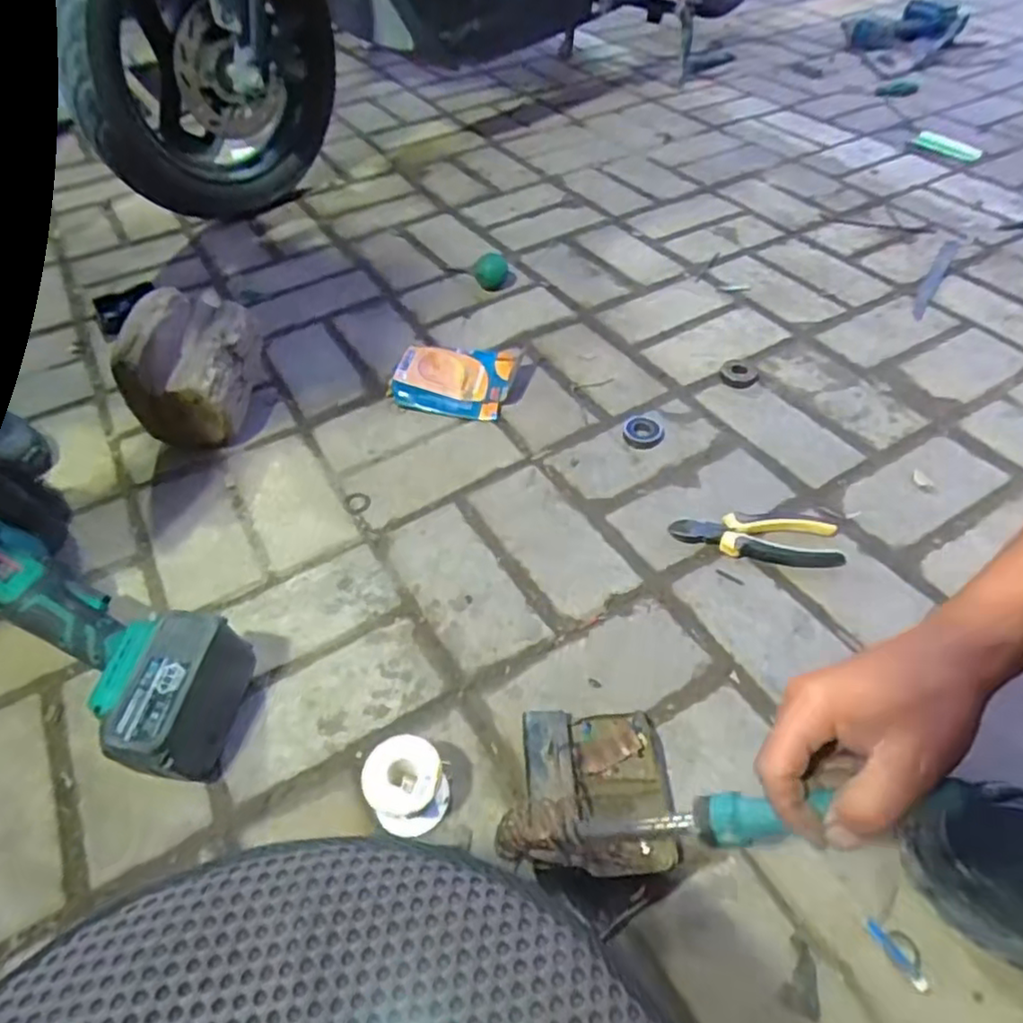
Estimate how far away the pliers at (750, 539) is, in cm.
64.2
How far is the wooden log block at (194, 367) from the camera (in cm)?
74.9
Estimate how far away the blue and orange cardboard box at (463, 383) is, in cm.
80.7
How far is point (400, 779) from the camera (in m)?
0.451
